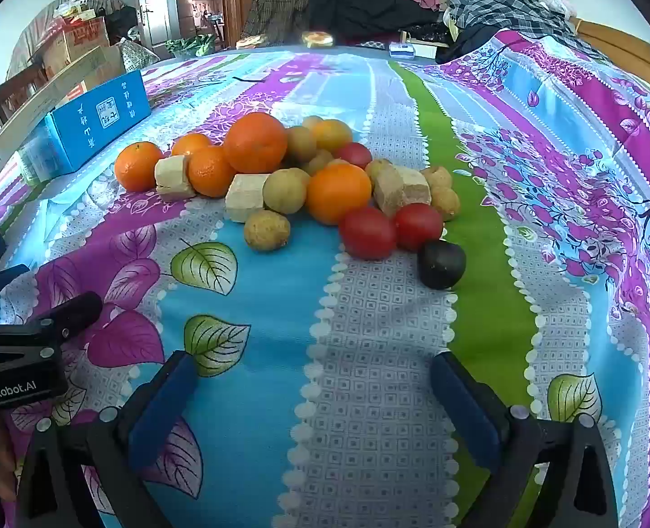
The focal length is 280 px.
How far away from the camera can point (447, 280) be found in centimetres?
12.4

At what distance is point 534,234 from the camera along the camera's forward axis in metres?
0.159

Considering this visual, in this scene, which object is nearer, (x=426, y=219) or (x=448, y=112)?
(x=426, y=219)

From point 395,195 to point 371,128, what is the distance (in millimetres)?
147

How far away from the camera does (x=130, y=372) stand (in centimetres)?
9.2

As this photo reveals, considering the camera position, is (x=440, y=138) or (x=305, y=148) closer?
(x=305, y=148)

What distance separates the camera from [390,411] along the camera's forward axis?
8.8cm

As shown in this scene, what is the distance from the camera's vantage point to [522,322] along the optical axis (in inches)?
4.36

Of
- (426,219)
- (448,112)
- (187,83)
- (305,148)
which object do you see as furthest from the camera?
(187,83)

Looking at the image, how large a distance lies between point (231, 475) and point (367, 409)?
5.5 cm

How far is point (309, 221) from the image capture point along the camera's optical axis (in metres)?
0.161

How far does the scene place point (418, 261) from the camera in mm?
132

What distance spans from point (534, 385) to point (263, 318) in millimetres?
129

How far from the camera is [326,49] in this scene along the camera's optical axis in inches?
29.31

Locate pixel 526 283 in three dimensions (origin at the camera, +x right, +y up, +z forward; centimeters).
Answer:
(11.8, -1.0, 13.0)

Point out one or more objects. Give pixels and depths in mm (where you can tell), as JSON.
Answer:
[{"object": "blue carton", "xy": [91, 124]}, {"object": "dark plum", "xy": [442, 264], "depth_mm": 123}]

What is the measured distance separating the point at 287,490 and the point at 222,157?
179 mm

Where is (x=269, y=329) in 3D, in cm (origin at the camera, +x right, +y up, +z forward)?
(-2.3, -2.7, 11.0)
